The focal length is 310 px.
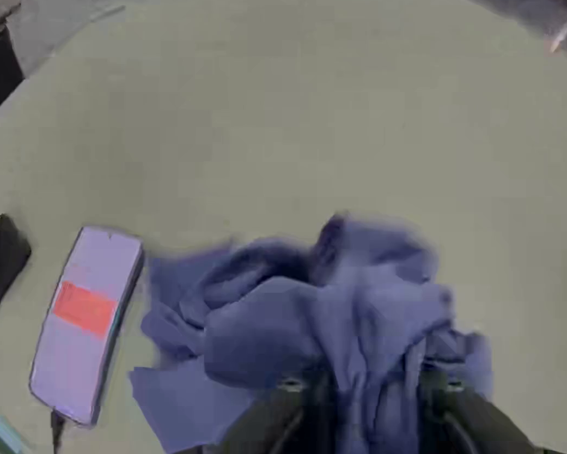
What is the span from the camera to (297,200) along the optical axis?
0.31 metres

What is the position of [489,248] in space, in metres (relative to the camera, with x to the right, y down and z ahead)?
(0.232, 0.024, 0.296)

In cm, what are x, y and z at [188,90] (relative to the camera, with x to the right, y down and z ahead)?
(-13.3, -17.5, 38.0)

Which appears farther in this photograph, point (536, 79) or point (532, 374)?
point (536, 79)

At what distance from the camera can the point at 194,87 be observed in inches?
15.12

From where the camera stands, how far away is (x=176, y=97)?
0.37 m

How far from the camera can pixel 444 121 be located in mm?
396

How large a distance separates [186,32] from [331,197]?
0.40 metres

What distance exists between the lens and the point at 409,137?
0.37 metres

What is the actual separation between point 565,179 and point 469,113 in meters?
0.22

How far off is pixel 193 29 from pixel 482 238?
55.6cm

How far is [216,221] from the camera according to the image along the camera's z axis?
0.29m

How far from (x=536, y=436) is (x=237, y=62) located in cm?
59.7

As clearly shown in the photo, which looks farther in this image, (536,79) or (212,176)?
(536,79)

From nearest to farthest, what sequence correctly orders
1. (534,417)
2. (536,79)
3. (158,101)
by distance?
1. (534,417)
2. (158,101)
3. (536,79)

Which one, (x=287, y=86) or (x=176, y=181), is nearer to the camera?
(x=176, y=181)

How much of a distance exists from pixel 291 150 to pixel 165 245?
0.543 ft

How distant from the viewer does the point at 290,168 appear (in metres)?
0.33

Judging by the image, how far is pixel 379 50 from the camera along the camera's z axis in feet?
1.57

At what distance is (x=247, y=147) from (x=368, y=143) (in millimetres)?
144

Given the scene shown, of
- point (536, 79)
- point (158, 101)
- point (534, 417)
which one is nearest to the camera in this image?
point (534, 417)

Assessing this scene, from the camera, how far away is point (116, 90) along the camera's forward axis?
378mm

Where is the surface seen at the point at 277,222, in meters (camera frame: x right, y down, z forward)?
(-0.006, -0.004, 0.295)
